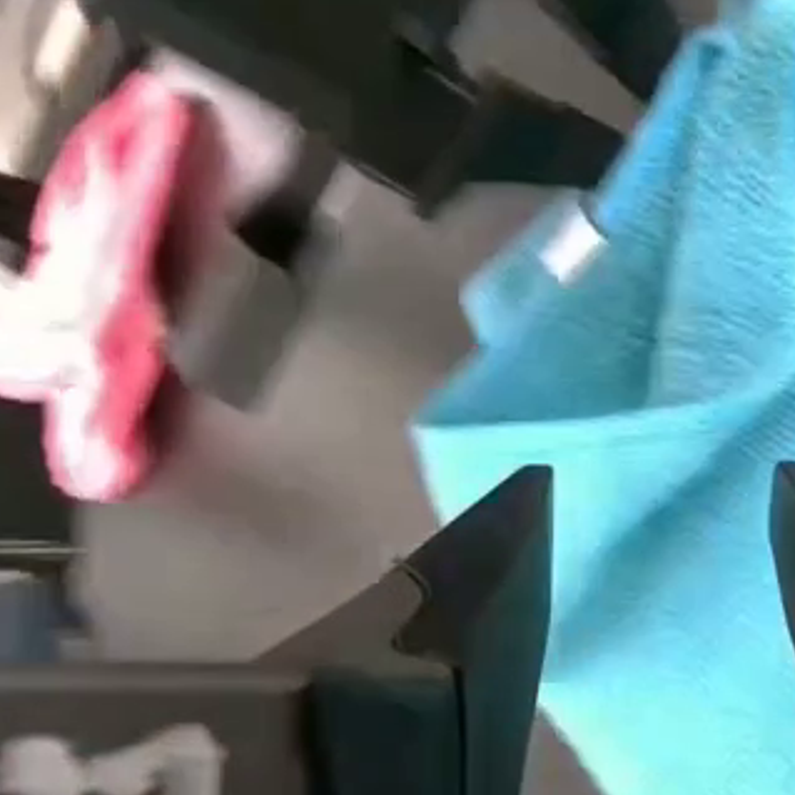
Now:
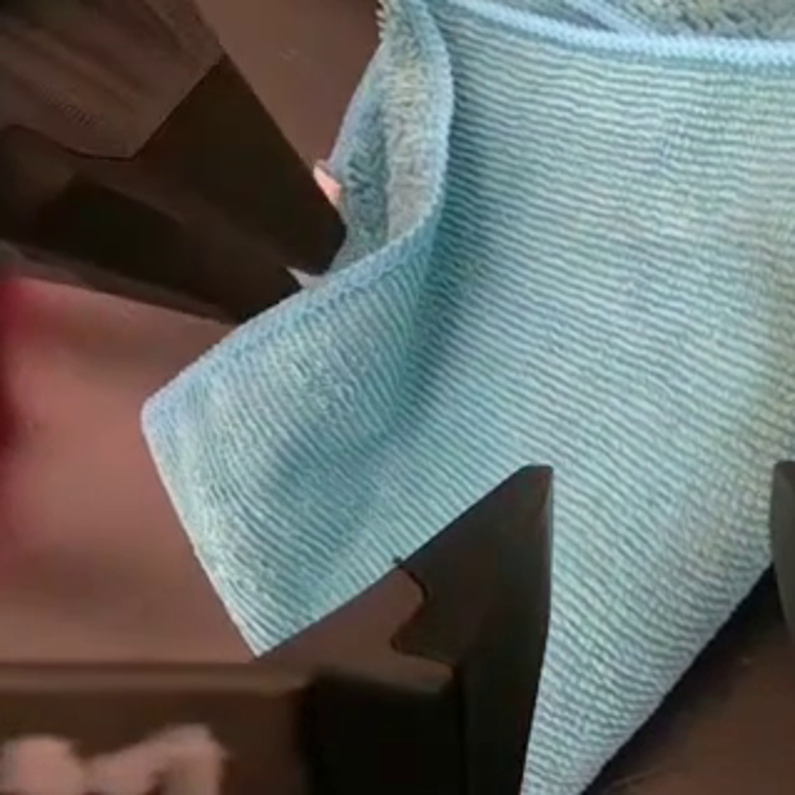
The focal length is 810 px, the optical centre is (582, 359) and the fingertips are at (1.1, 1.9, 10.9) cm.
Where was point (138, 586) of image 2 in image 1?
[346, 532]
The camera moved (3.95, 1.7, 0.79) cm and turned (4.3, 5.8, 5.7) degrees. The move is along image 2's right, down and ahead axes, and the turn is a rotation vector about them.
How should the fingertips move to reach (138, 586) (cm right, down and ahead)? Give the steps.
In image 1: (346, 532)
Lens distortion: small
Without the rotation = (346, 532) rotated by (-4.3, -5.8, -5.7) degrees = (271, 632)
Shift in x = 271 - 138 = 133 px
Pixels from centre = 271 - 582 = -311 px
Depth = (focal length × move right - pixels from centre × move ahead) / shift = (810 × 3.95 - (-311) × 0.79) / 133 = (3199.5 - (-245.69)) / 133 = 3445.19 / 133 = 25.9 cm
Right of the camera = (x - centre x) × depth / focal length = (138 - 582) × 25.9 / 810 = -14.2 cm
Down from the camera = (y - centre y) × depth / focal length = (586 - 359) × 25.9 / 810 = 7.3 cm
From the fingertips = (right, down, depth) - fingertips = (-14.2, 7.3, 25.9) - (1.1, 1.9, 10.9) = (-15.3, 5.4, 15.0) cm
Between the fingers? no
